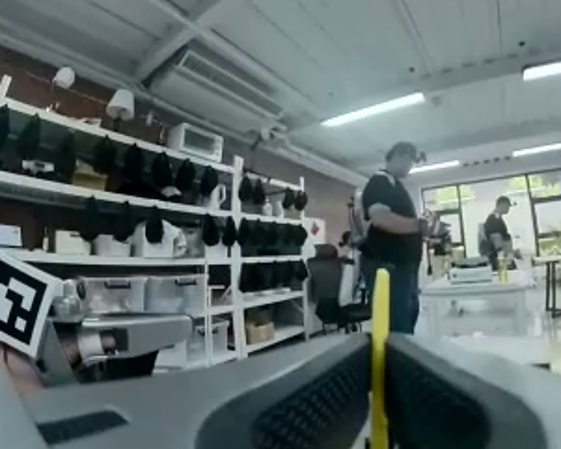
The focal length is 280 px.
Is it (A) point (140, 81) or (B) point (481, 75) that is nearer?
(B) point (481, 75)

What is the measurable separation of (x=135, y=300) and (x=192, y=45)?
222.5cm

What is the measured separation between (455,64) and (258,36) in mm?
2127

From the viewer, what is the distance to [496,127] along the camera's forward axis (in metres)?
3.584

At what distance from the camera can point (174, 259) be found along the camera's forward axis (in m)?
2.405

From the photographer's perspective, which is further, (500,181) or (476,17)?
(500,181)

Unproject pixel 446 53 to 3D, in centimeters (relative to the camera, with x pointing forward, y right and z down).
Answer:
(220.2, 159.8, -179.7)

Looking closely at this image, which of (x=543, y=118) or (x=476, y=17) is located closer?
(x=476, y=17)

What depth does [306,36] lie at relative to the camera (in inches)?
92.92

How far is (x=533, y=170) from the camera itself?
11.927 feet

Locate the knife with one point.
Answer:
(377, 397)

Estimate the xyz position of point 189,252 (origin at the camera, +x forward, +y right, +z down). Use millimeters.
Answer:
(2593, -806, 247)

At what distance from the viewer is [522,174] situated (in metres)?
3.764

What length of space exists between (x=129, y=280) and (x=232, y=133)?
2.291 metres

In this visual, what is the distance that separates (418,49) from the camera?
2254 mm

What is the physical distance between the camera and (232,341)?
288.9 centimetres

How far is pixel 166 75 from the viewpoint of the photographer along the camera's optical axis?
262.0cm

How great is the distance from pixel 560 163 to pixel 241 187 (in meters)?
5.424
